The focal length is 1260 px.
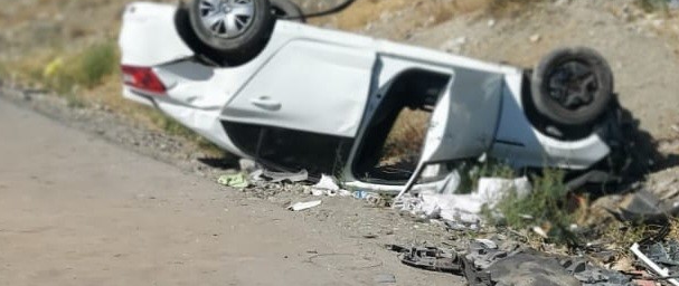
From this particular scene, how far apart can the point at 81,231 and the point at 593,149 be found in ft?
12.6

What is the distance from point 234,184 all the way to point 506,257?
2.91 m

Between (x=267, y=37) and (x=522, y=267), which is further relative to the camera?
(x=267, y=37)

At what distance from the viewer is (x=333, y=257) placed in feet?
26.0

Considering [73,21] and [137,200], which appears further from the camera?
[73,21]

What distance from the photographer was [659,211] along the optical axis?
893 centimetres

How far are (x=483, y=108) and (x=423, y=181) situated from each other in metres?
0.71

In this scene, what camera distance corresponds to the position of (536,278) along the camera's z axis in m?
7.11

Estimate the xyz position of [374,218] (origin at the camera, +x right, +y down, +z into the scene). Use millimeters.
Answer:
(250, 539, 9049)

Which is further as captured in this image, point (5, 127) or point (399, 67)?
point (5, 127)

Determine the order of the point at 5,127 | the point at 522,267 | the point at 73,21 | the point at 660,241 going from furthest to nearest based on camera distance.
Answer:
the point at 73,21 > the point at 5,127 > the point at 660,241 > the point at 522,267

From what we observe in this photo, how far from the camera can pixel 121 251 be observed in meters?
8.07

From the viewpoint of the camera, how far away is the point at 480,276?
7334 mm

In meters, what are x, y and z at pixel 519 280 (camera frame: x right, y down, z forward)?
(1.02, 0.78, 7.08)

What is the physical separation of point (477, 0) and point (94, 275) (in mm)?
8791

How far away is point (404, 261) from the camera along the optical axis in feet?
25.6

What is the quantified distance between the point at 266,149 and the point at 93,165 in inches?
65.6

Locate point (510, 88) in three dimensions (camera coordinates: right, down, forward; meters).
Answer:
(1.32, -0.42, 9.71)

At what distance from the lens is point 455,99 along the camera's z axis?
935cm

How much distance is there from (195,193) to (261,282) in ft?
8.02

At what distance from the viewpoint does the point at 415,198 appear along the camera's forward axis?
9467 millimetres

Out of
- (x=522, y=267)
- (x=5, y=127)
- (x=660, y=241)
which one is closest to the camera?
(x=522, y=267)

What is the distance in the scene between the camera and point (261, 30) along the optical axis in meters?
9.88
